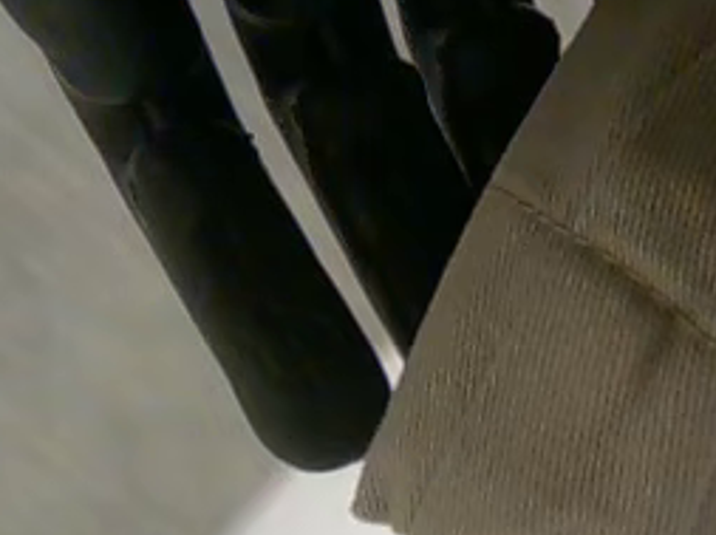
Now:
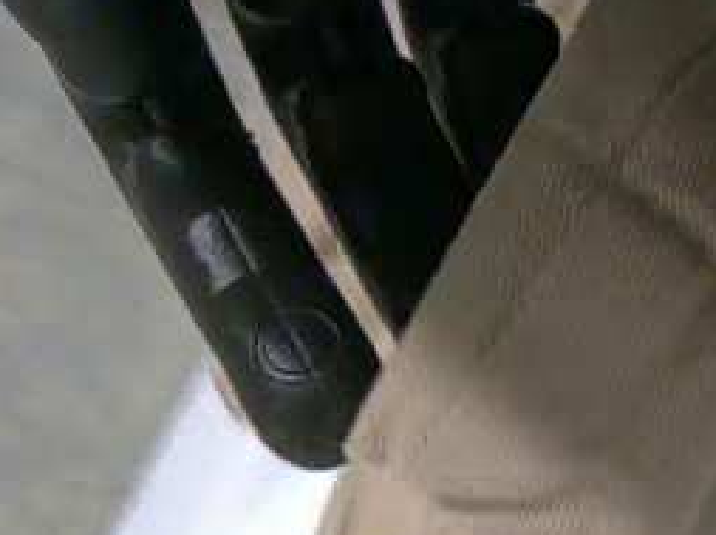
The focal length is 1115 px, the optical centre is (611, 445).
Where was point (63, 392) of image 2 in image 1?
[163, 461]
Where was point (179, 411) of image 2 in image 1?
[255, 493]
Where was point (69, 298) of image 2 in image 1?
[186, 382]
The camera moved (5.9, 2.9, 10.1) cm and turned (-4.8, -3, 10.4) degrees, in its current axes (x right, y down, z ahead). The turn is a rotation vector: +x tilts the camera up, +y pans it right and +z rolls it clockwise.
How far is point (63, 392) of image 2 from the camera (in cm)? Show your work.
Match in image 1: (163, 461)
Lens distortion: small
Without the rotation = (163, 461) rotated by (4.8, 3, -10.4) degrees = (231, 442)
Shift in x = 231 - 63 = 168 px
Pixels from centre = 231 - 611 = -380 px
Depth = (focal length * move right - pixels from centre * move ahead) / shift = (1115 * 5.9 - (-380) * 10.1) / 168 = (6578.5 - (-3838)) / 168 = 10416.5 / 168 = 62.0 cm
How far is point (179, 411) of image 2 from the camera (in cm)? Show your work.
Match in image 1: (255, 493)
Lens distortion: small
Without the rotation = (255, 493) rotated by (4.8, 3, -10.4) degrees = (325, 457)
Shift in x = 325 - 179 = 146 px
Pixels from centre = 325 - 611 = -286 px
Depth = (focal length * move right - pixels from centre * move ahead) / shift = (1115 * 5.9 - (-286) * 10.1) / 146 = (6578.5 - (-2888.6)) / 146 = 9467.1 / 146 = 64.8 cm
